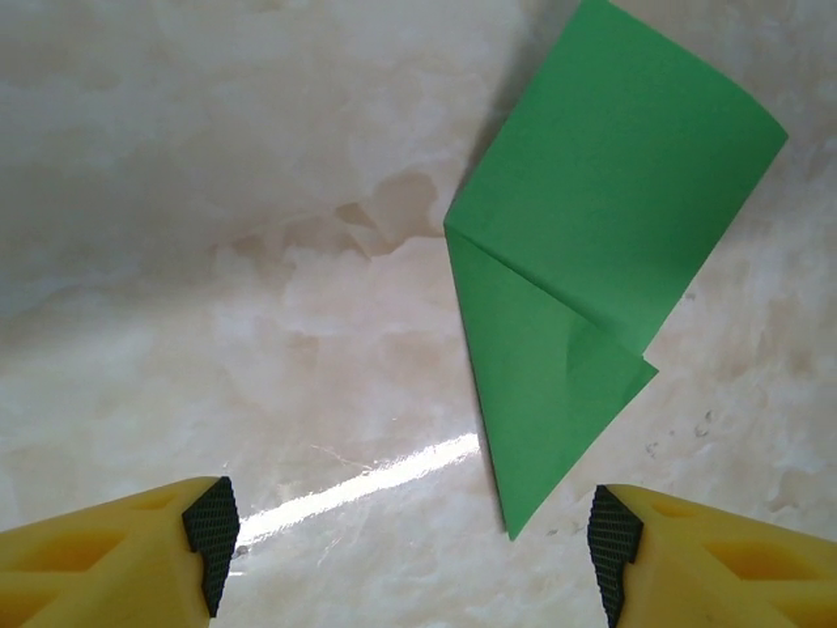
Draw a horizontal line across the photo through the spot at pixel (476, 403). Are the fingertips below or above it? In the photo, the fingertips are below the spot at pixel (476, 403).
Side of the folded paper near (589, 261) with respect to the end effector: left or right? With the gripper as reference, the folded paper near (589, 261) sits to the right.
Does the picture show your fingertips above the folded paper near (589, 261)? No.
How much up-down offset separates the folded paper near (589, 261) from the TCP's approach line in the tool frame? To line the gripper up with the folded paper near (589, 261) in its own frame, it must move 4 mm up.
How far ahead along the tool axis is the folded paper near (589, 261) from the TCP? Projected onto the approach axis, the distance from the fingertips to the folded paper near (589, 261) comes to 122 mm.
